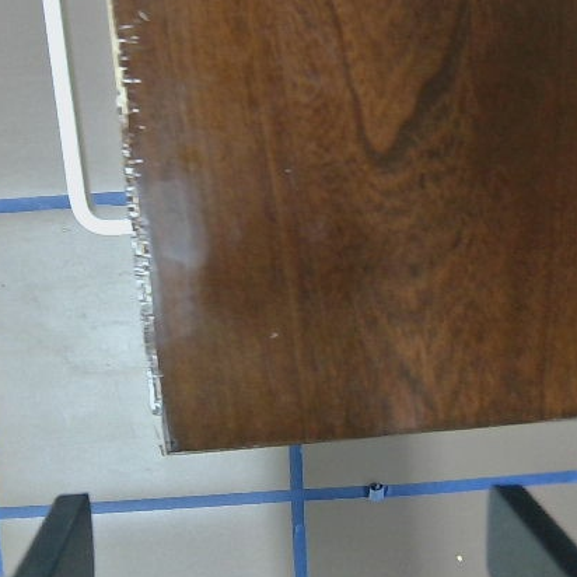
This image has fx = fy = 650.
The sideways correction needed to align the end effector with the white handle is 9 cm to the left.
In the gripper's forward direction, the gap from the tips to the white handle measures 16 cm.
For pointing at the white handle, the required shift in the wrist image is up.
